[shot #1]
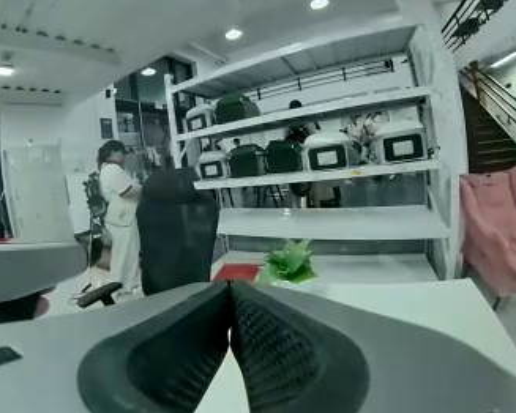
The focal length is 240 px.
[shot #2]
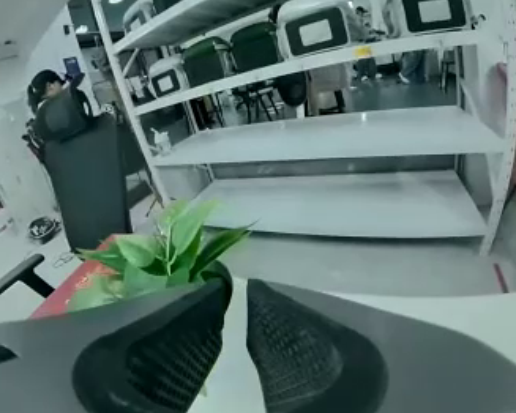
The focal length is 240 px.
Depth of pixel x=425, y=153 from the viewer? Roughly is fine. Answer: 0.9 m
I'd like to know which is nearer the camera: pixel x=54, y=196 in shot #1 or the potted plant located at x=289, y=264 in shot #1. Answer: the potted plant located at x=289, y=264 in shot #1
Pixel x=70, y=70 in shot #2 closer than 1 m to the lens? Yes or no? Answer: no
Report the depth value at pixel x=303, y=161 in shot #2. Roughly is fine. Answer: 1.8 m
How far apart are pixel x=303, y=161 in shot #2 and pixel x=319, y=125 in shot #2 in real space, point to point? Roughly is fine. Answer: 0.5 m
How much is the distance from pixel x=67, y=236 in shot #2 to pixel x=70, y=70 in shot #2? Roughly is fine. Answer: 4.4 m
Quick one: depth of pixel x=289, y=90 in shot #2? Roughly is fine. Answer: 2.1 m
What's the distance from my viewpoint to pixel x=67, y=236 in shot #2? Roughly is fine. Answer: 0.8 m
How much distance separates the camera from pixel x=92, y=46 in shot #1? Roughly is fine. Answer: 2.1 m
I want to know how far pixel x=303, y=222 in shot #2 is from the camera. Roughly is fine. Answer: 1.4 m
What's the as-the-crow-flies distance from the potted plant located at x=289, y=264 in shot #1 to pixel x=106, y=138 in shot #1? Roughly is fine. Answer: 5.0 m
